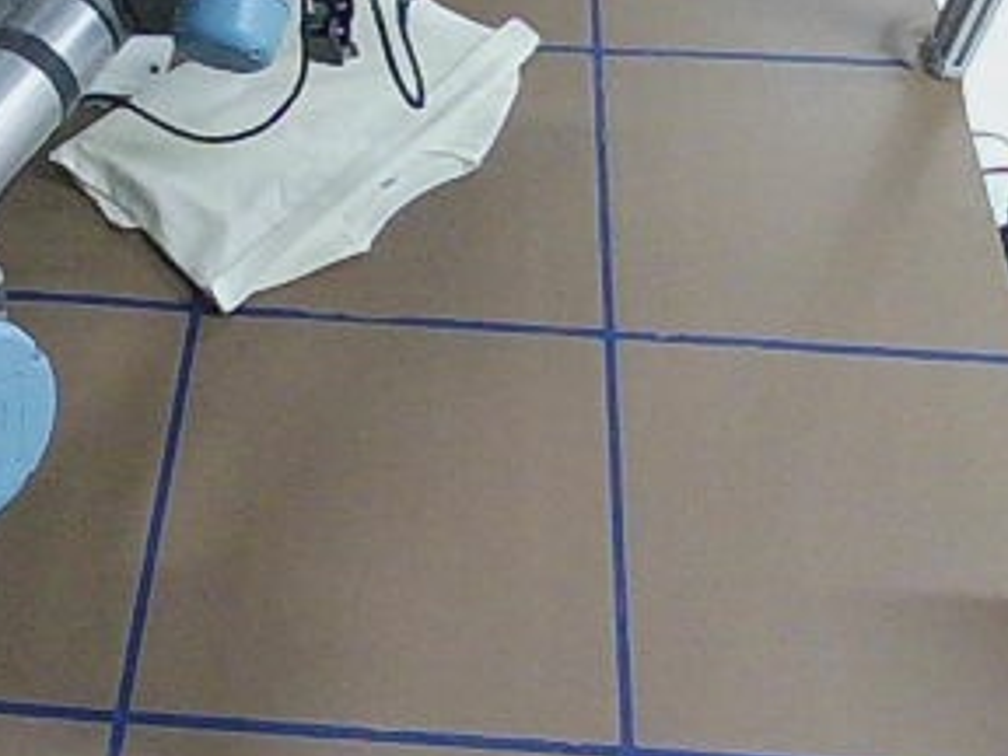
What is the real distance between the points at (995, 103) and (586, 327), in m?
0.694
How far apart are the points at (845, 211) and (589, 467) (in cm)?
42.1
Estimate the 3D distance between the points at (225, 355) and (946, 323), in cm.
69.1
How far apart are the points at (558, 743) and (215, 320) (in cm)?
50.2
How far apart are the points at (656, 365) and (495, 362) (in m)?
0.152
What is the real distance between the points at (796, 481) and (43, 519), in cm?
66.1
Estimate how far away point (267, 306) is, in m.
1.251
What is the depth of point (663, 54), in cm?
145.8
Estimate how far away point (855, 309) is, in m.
1.255
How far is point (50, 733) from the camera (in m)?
1.010
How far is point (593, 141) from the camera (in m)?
1.379
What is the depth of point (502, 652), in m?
1.054
